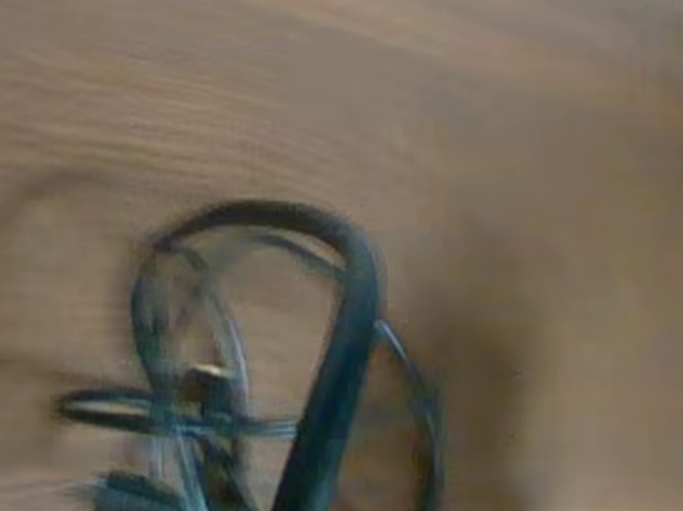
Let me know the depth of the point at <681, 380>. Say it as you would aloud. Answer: sixty centimetres
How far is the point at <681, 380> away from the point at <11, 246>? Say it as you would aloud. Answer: forty-eight centimetres
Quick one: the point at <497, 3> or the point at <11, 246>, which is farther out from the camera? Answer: the point at <497, 3>
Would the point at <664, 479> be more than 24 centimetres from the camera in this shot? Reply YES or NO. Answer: YES
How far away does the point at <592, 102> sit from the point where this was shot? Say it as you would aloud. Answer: sixty centimetres
